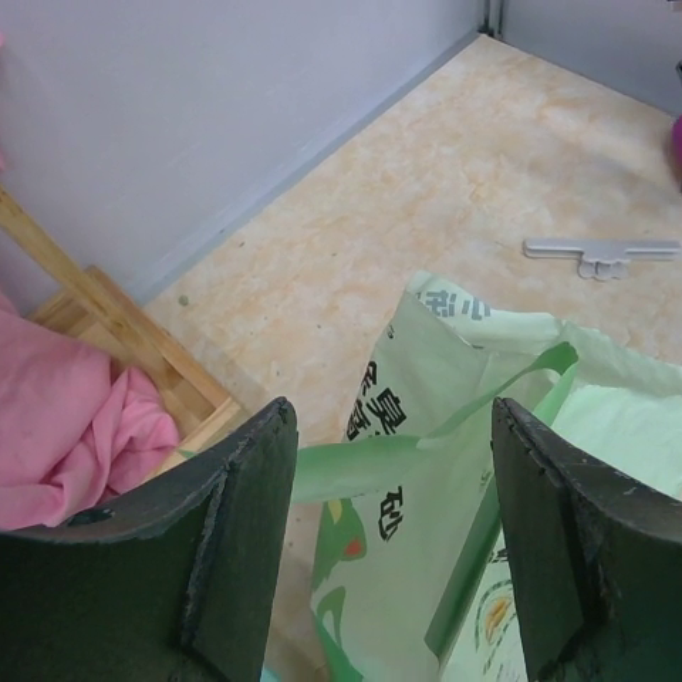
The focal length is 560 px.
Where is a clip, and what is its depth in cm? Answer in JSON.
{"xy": [603, 259], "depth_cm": 53.3}
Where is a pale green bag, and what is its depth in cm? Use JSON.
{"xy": [631, 429], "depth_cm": 23.4}
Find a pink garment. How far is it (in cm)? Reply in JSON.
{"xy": [37, 439], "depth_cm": 41.3}
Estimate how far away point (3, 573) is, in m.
0.04
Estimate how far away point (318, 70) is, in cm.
61.8
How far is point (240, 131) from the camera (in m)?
0.59
